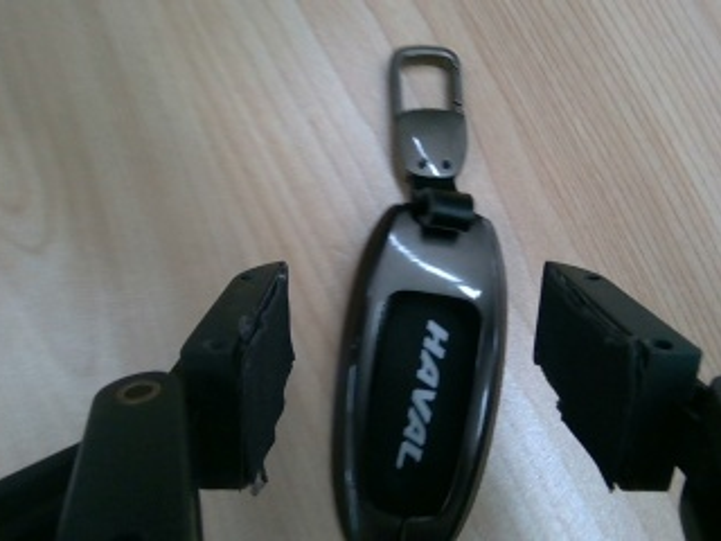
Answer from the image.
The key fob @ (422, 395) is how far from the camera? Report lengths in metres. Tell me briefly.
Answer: The key fob @ (422, 395) sits about 0.120 m away.
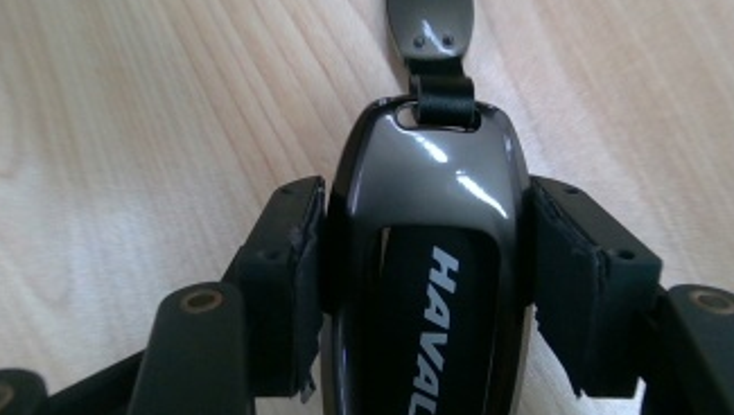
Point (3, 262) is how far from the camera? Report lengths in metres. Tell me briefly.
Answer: Point (3, 262) sits about 0.128 m away.
